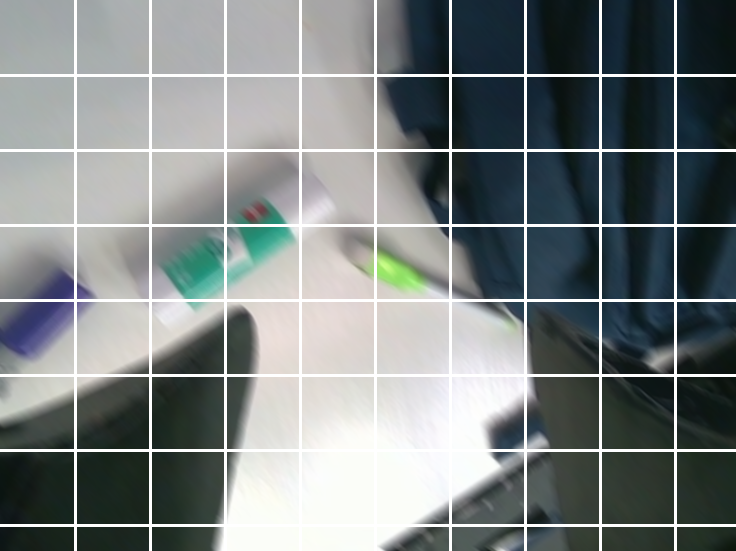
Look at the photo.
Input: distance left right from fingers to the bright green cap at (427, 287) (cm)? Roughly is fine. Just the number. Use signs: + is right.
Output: 2
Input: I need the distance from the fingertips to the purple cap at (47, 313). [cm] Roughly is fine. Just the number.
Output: 12
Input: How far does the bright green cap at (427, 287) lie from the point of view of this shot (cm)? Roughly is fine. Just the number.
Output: 28
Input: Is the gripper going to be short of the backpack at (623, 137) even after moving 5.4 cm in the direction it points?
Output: yes
